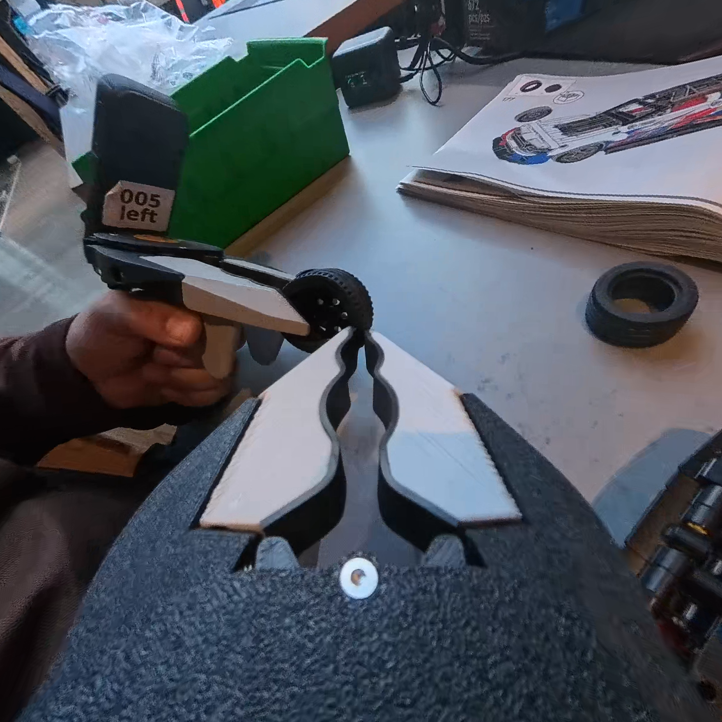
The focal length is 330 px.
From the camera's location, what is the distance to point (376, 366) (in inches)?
4.48

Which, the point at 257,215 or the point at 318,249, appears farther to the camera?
the point at 257,215

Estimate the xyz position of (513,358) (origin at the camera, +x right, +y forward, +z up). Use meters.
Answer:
(0.090, 0.197, 0.001)

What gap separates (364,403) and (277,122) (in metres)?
0.303

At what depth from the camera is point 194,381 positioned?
212mm

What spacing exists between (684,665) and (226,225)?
0.433 metres

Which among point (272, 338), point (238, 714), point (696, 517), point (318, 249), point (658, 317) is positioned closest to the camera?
point (238, 714)

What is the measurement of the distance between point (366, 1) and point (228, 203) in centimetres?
42.1

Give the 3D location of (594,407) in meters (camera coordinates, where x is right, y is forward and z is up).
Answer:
(0.119, 0.169, -0.024)

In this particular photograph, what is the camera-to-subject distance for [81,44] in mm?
521

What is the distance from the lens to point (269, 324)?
0.502 feet

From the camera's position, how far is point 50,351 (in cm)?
23.2

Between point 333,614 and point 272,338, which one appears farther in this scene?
point 272,338

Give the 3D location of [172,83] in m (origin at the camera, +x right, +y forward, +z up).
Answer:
(-0.300, 0.533, 0.439)

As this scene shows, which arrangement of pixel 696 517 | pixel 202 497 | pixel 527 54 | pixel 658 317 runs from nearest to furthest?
1. pixel 202 497
2. pixel 696 517
3. pixel 658 317
4. pixel 527 54

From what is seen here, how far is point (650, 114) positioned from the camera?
0.781 feet

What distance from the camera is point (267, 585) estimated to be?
5.0 centimetres

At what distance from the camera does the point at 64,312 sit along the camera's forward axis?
6.936 ft

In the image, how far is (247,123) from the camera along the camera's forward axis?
0.319 meters

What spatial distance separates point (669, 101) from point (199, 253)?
1.130 feet

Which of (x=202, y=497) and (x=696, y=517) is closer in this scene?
(x=202, y=497)

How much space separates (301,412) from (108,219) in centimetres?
21.0

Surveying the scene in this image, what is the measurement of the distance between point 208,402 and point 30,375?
0.436 feet
